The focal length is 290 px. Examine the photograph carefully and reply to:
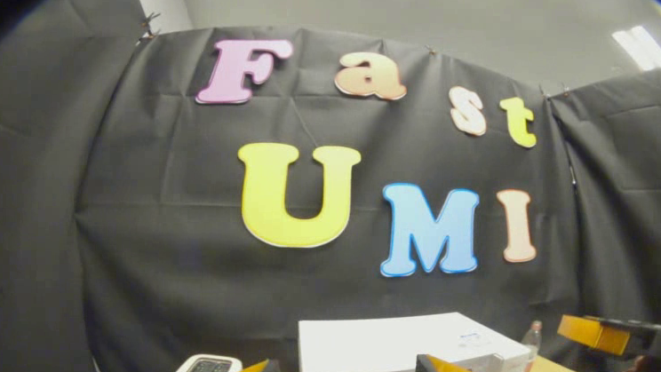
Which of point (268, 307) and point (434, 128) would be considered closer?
point (268, 307)

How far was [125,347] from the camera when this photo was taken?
55.2cm

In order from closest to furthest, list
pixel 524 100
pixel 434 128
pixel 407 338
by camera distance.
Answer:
1. pixel 407 338
2. pixel 434 128
3. pixel 524 100

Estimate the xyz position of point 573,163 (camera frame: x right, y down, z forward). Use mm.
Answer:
(1176, -198, 1018)

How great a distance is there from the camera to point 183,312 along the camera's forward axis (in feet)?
2.072

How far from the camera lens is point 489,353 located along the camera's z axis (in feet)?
1.224

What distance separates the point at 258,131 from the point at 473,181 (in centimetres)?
77.5

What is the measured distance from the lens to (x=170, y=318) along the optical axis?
2.026 ft

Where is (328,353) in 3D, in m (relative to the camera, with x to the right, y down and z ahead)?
(-0.007, 0.328, 0.413)

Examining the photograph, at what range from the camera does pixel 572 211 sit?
0.959 meters

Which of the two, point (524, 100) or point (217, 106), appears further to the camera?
point (524, 100)

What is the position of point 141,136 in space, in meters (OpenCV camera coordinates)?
(-0.587, -0.207, 0.741)

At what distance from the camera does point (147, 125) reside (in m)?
0.756

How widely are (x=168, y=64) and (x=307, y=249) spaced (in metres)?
0.913

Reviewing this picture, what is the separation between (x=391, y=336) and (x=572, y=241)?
1062 millimetres

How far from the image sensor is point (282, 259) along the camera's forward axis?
0.748 meters

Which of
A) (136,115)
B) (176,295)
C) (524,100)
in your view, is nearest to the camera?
(176,295)

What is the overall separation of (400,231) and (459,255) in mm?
249

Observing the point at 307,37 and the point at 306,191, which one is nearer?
the point at 306,191

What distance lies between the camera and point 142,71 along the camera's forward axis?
2.626ft

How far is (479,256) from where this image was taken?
88.4cm

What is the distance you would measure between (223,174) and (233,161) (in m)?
0.054

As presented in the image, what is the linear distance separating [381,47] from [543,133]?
915 millimetres
